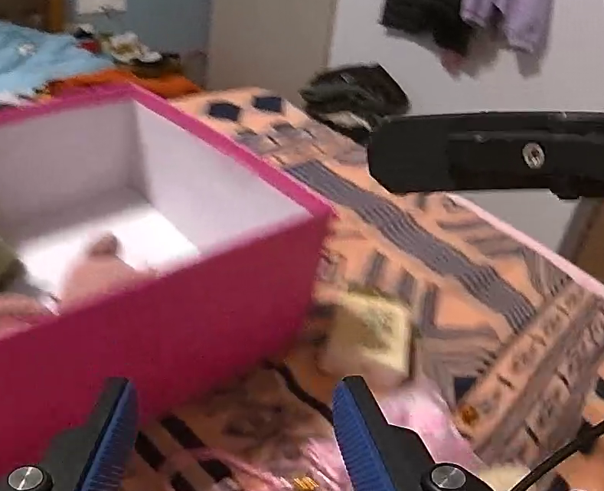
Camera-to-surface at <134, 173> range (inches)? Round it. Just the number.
16
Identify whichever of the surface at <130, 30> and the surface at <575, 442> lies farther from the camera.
surface at <130, 30>
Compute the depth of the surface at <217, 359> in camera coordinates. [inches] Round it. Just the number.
10
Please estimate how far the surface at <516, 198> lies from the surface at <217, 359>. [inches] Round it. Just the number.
59
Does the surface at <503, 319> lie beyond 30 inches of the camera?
No.
